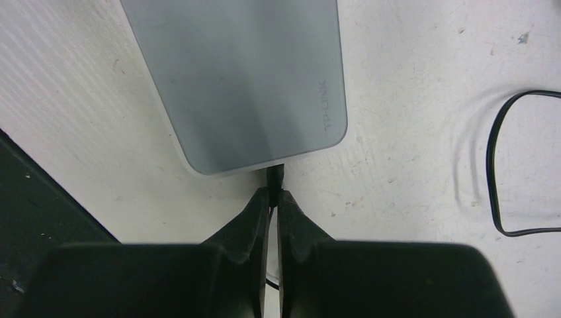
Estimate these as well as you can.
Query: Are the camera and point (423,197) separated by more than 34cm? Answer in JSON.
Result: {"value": false}
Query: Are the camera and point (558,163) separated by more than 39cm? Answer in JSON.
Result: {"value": false}
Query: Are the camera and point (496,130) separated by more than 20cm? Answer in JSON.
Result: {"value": false}
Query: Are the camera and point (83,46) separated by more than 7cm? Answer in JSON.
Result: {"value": true}
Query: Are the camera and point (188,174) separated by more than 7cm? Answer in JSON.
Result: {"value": true}
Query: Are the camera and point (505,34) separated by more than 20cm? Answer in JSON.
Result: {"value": false}
